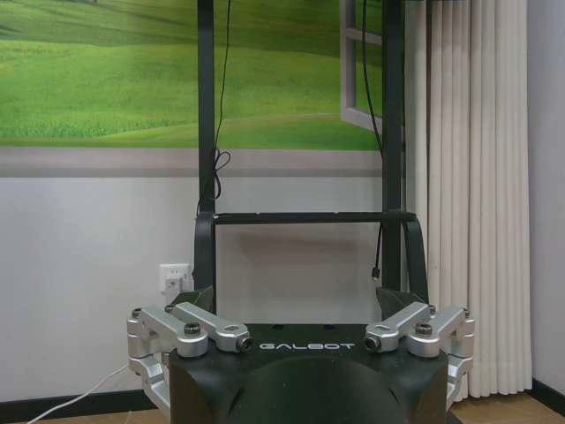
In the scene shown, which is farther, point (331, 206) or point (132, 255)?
point (331, 206)

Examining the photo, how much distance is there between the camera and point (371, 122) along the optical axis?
43.54 inches

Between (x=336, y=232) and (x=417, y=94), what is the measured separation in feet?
1.55

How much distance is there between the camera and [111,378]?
1.01 metres

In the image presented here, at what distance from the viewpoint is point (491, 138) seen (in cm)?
101.2

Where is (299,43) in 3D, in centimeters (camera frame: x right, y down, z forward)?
(6.9, -52.3, 105.8)

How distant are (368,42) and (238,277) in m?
0.84

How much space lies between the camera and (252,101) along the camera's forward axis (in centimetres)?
104.1

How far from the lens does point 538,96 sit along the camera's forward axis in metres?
1.03

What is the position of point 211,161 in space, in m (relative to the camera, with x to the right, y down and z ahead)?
(-0.172, -0.138, 0.906)

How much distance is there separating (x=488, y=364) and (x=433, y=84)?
846mm

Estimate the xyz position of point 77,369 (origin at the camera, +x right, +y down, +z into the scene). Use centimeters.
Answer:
(-57.9, 45.1, 99.3)

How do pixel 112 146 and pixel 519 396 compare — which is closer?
pixel 112 146

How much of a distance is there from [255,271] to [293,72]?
62.1 centimetres

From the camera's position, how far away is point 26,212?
955 millimetres

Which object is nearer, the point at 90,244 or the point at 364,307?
the point at 90,244

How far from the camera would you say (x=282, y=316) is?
1.08 meters

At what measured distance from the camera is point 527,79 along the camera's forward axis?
1.05m

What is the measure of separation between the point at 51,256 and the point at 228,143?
59.6 cm

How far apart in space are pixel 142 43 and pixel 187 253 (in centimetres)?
62.0

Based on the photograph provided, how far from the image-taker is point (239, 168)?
3.430 feet
